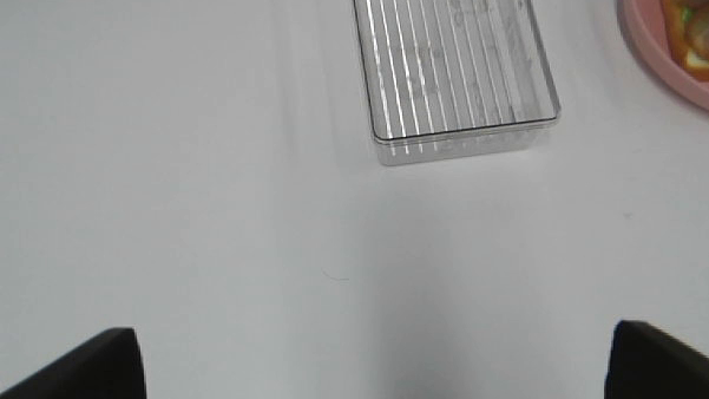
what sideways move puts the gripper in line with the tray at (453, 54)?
About 7.0 centimetres right.
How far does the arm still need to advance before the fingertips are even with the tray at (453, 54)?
It's 39.0 centimetres.
